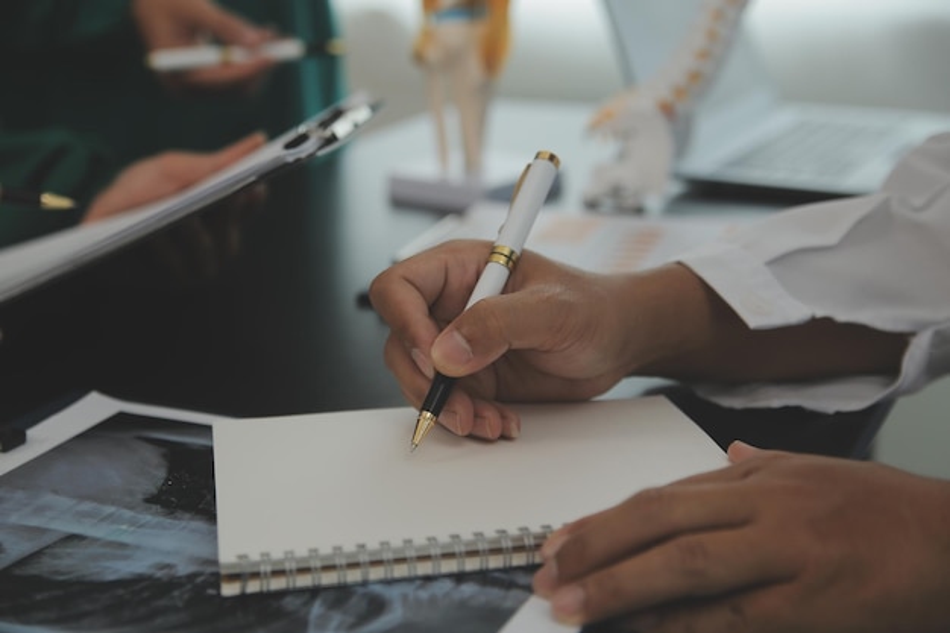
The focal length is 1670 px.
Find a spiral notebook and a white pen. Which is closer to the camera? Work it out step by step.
Spiral notebook: pixel (428, 488), depth ≈ 66.8 cm
White pen: pixel (497, 266), depth ≈ 74.2 cm
Compare the depths: 66.8 < 74.2
Closer: spiral notebook
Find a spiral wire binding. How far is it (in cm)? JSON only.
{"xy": [383, 562], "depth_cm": 63.0}
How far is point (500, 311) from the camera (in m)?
0.702
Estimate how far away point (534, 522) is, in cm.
64.1
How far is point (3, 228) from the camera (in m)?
1.111
